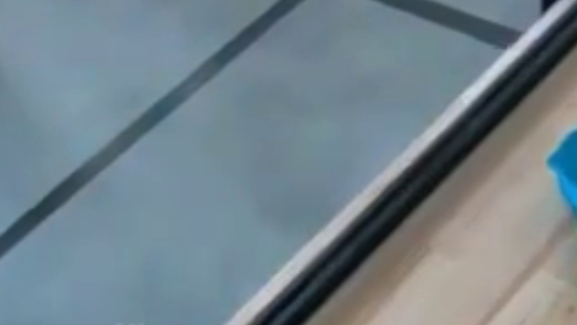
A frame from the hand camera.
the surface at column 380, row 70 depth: 1.94 m
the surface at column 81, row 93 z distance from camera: 2.24 m
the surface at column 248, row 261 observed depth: 1.63 m
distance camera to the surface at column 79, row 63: 2.35 m
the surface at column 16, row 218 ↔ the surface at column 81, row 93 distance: 0.47 m
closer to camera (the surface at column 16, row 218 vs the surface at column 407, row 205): The surface at column 407, row 205
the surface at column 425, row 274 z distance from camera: 0.48 m
